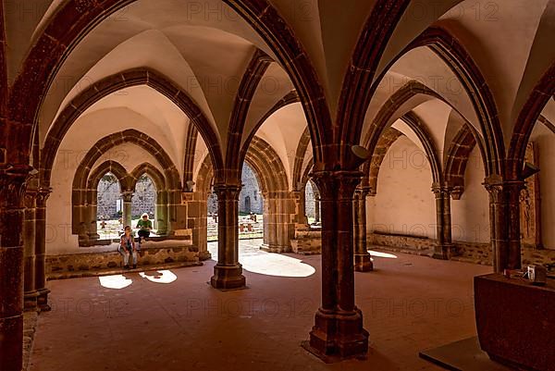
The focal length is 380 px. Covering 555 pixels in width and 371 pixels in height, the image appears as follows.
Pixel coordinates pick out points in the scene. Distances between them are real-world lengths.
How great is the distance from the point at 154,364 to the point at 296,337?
1.67m

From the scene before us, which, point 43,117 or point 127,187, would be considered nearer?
point 43,117

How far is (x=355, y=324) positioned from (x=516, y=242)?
11.9 ft

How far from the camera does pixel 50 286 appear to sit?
7.91m

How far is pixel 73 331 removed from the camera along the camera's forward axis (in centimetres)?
496

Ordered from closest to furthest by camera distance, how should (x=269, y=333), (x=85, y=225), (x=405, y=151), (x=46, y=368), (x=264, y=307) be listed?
(x=46, y=368) → (x=269, y=333) → (x=264, y=307) → (x=85, y=225) → (x=405, y=151)

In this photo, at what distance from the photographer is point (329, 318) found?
13.9ft

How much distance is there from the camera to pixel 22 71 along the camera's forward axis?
3.12 meters

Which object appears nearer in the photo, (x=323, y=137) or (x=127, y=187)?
(x=323, y=137)

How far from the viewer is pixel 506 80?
5.93m

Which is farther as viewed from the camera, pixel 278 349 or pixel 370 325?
pixel 370 325

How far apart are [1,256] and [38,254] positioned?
3857 millimetres

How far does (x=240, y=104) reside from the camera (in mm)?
7059

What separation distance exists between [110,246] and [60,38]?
796 cm

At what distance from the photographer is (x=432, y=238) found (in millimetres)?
12578

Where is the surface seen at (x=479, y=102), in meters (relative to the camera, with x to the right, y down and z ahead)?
(3.27, -1.35, 6.17)

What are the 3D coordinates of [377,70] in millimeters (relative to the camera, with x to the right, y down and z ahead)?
(1209, -1382, 4598)

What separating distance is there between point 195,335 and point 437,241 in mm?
9169

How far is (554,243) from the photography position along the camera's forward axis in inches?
362

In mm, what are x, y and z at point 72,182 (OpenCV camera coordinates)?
(-5498, -74, 10242)

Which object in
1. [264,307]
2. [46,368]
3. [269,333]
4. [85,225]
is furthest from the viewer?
[85,225]

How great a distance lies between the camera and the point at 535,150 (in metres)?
9.63

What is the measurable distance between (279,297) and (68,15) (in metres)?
5.12
